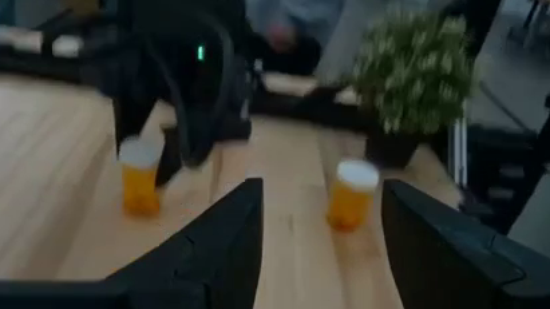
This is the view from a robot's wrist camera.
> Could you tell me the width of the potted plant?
I'd say 13.7 centimetres.
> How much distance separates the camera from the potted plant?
50.4 centimetres, roughly.
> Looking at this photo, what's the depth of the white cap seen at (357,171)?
Estimated at 46.9 centimetres.
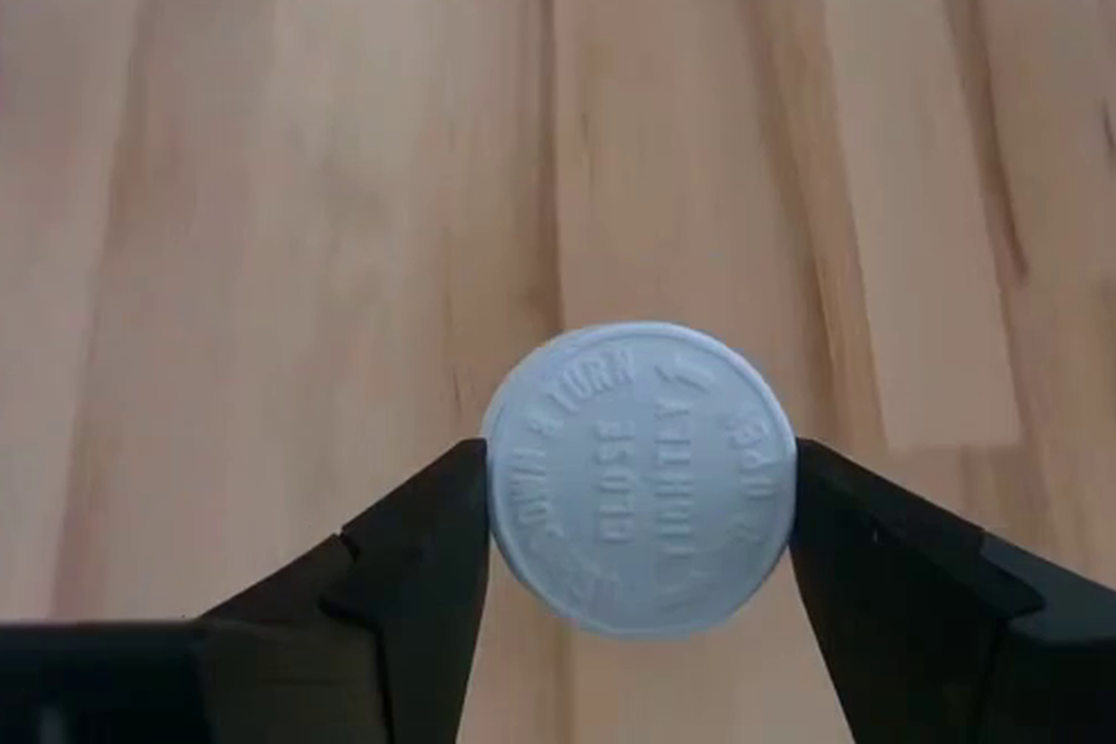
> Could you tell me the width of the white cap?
I'd say 4.0 centimetres.
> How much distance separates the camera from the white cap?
9.5 centimetres, roughly.
